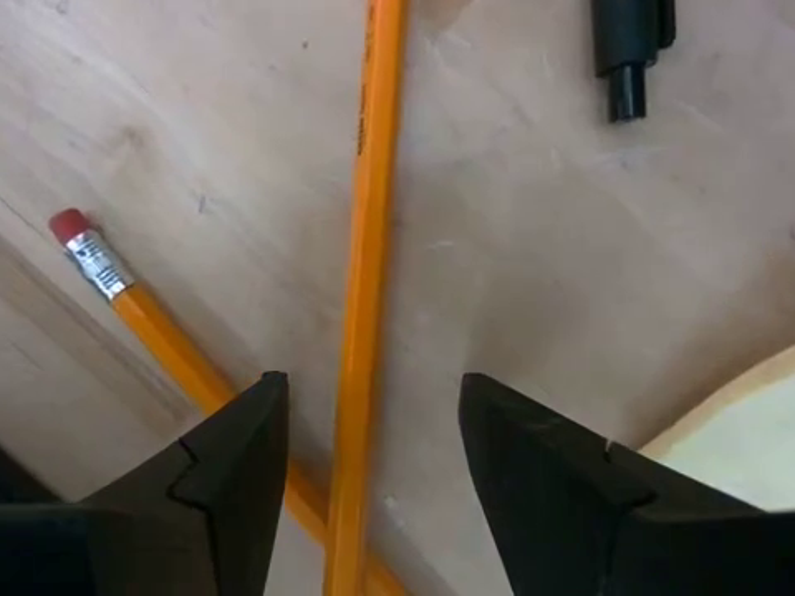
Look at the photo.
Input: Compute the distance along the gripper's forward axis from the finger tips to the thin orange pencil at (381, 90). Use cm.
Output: 1.4 cm.
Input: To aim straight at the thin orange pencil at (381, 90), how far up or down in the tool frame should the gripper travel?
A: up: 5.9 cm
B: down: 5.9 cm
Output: A: up: 5.9 cm
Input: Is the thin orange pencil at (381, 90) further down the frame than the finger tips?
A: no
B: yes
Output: A: no
